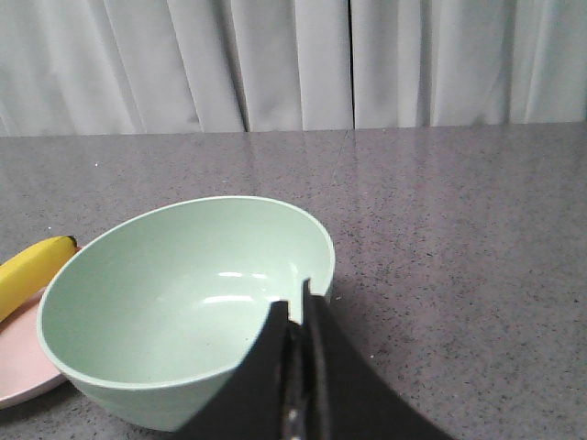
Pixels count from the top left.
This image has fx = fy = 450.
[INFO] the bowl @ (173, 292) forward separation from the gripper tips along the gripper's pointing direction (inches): 9.7
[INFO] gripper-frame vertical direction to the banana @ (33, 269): down
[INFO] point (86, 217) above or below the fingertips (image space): above
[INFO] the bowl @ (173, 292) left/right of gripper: left
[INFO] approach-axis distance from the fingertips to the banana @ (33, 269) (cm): 29.1
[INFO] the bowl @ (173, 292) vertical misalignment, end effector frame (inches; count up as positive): -5.4
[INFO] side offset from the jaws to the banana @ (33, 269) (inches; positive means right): -10.0
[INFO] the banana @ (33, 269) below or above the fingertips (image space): above
